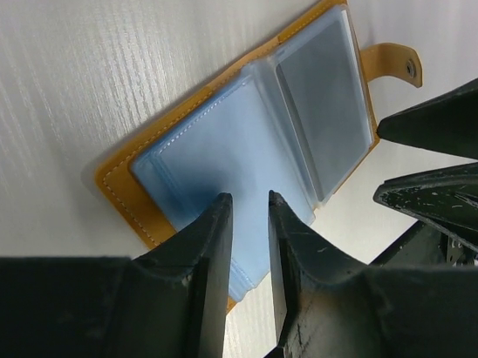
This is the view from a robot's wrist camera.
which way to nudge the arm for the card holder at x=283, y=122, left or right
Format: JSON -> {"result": "right"}
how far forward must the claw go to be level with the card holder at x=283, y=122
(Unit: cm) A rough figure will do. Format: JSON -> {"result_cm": 4}
